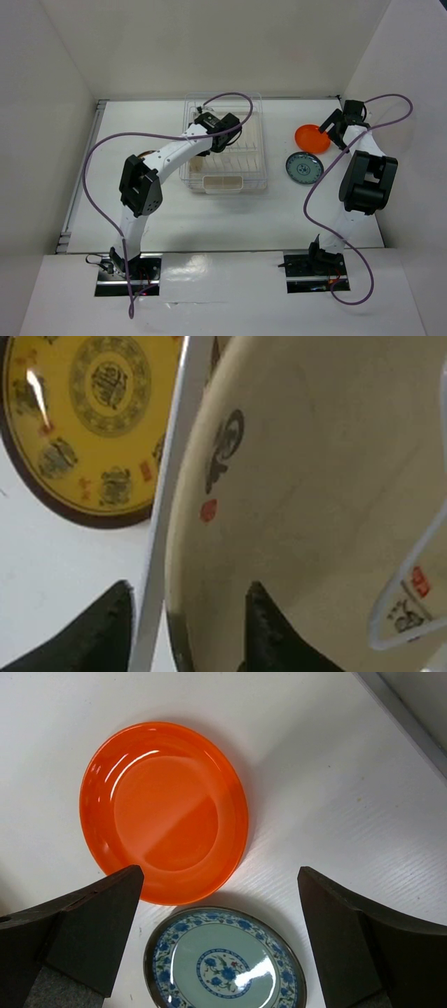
Question: Report the depth value at the beige plate @ (363, 446).
Answer: 16.2 centimetres.

Question: i need the depth for the spot at pixel (141, 536)
Answer: Roughly 34.8 centimetres.

Question: The spot at pixel (188, 529) — depth?
Answer: 12.6 centimetres, roughly.

Question: How far is the spot at pixel (13, 520) from me, looking through this camera?
Answer: About 39.9 centimetres.

